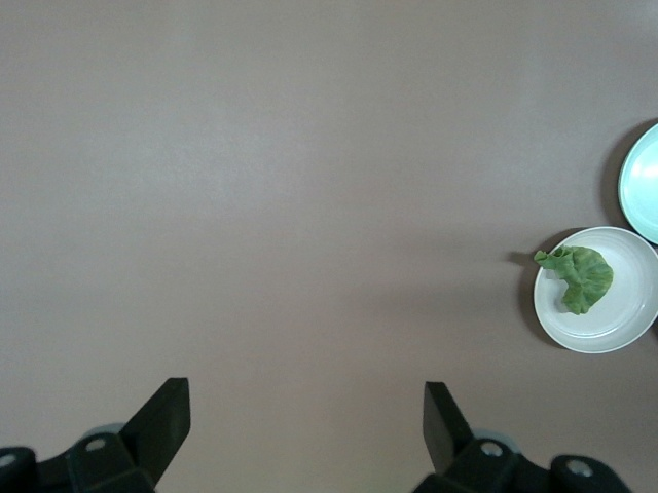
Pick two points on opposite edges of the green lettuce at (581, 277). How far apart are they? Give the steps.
Real size ≈ 10.0 cm
Edge pixels: (561, 247), (597, 300)
Apparent size = sqrt((597 - 561)^2 + (300 - 247)^2) = 64 px
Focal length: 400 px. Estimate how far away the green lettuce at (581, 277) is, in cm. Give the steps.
Distance = focal length * real size / apparent size = 400 * 10.0 / 64 = 62.5 cm
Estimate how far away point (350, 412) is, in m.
0.657
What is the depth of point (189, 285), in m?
0.632
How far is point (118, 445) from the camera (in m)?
0.105
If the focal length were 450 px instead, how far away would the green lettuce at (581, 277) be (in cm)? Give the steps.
Distance = focal length * real size / apparent size = 450 * 10.0 / 64 = 70.3 cm
